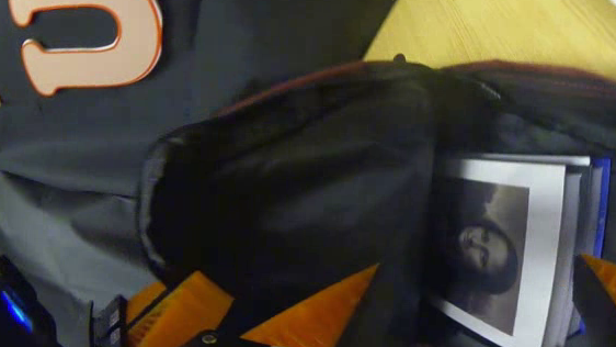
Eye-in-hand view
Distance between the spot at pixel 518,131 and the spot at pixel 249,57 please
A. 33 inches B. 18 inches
B. 18 inches

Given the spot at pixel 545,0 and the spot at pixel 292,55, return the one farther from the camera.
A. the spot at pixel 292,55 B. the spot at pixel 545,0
A. the spot at pixel 292,55

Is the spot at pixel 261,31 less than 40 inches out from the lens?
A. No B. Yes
B. Yes

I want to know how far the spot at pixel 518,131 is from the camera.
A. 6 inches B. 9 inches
B. 9 inches

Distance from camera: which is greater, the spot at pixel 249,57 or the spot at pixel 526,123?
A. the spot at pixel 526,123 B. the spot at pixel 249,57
B. the spot at pixel 249,57

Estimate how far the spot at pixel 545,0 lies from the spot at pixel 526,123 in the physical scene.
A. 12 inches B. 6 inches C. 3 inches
B. 6 inches

